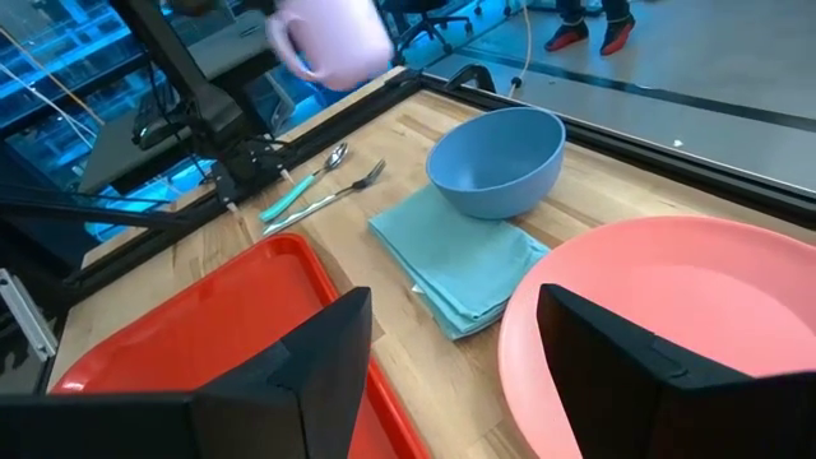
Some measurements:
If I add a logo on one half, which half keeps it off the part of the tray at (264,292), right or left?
right
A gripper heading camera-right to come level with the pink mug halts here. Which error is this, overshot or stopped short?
overshot
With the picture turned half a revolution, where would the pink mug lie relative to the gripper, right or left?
right
